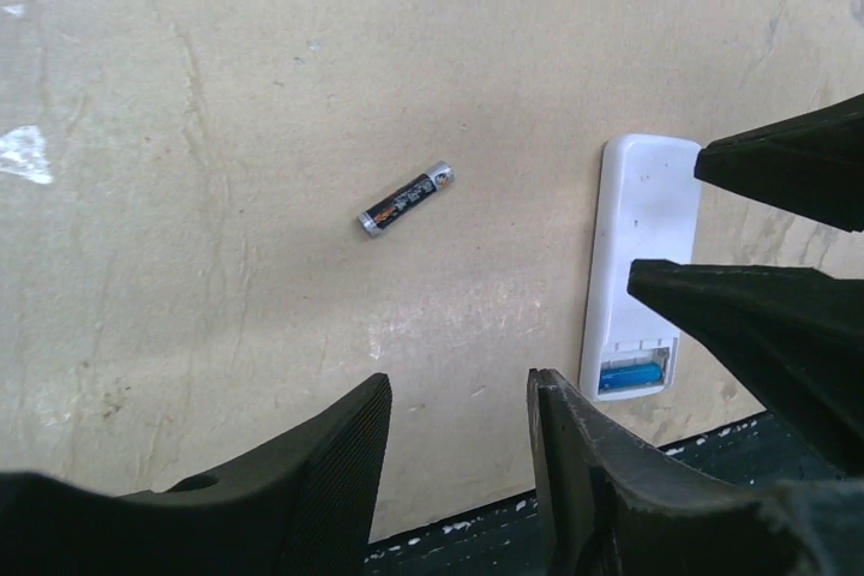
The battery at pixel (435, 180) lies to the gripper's left.
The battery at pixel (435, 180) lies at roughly 8.1 inches from the camera.
